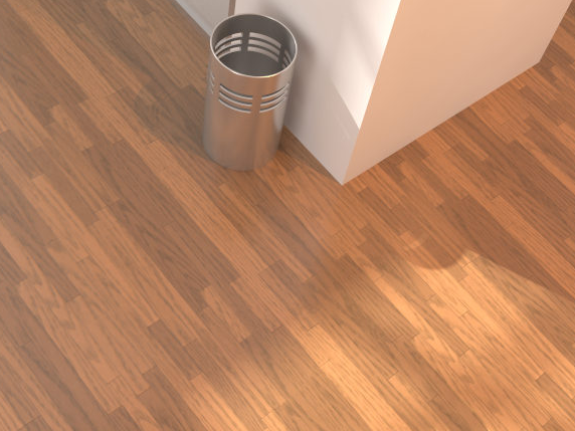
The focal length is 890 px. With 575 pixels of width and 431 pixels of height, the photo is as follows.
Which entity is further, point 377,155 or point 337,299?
point 377,155

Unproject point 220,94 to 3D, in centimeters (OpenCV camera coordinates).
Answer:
(-19, -35, 258)

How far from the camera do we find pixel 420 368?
2.55m

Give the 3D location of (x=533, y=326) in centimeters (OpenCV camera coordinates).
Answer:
(75, 34, 268)

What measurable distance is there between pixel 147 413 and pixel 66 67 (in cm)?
122

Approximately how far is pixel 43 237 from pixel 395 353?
1.07m

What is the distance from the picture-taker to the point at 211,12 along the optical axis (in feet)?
9.92

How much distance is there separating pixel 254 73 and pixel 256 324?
2.61ft

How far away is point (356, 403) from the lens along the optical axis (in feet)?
8.11

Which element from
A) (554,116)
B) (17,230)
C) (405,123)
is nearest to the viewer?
(17,230)

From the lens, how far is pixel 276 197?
281 cm

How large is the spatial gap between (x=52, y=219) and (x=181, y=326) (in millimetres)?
508

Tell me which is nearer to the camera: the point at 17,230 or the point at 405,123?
the point at 17,230

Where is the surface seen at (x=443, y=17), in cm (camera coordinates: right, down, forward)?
(43, -55, 243)

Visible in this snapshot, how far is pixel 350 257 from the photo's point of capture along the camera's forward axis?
107 inches

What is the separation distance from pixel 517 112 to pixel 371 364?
1.15 m

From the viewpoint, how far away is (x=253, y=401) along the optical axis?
244 cm

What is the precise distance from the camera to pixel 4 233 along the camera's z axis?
2.62 metres

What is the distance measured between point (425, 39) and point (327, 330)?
87 centimetres

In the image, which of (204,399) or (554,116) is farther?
(554,116)

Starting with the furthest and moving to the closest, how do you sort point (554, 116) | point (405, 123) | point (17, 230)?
point (554, 116), point (405, 123), point (17, 230)

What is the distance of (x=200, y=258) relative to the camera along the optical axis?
2657 millimetres

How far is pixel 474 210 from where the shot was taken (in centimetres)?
288
